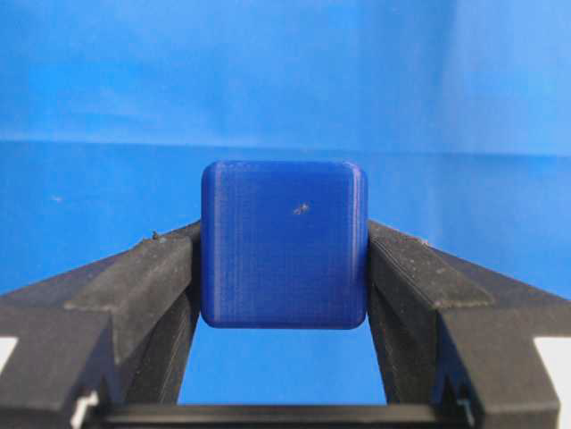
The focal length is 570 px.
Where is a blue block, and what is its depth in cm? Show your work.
Location: (284, 223)
Endpoints: (283, 327), (285, 161)
Size in pixels = sqrt((285 - 283)^2 + (327 - 161)^2) = 166 px
Physical size ≈ 4.0 cm
Depth = focal length * physical size / size in pixels = 570 * 4.0 / 166 = 13.7 cm
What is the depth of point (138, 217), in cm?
38.7
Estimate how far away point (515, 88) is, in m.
0.398
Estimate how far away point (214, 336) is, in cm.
38.6
